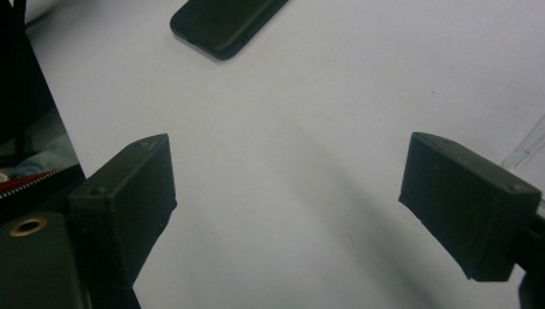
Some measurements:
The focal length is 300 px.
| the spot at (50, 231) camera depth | 0.062 m |
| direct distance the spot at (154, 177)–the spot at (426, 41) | 0.164 m |
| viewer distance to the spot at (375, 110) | 0.161 m |
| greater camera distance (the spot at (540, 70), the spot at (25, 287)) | the spot at (540, 70) |
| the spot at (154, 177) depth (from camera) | 0.085 m |
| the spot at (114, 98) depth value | 0.237 m |
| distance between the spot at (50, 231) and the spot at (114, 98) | 0.202 m |
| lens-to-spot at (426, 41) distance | 0.170 m |
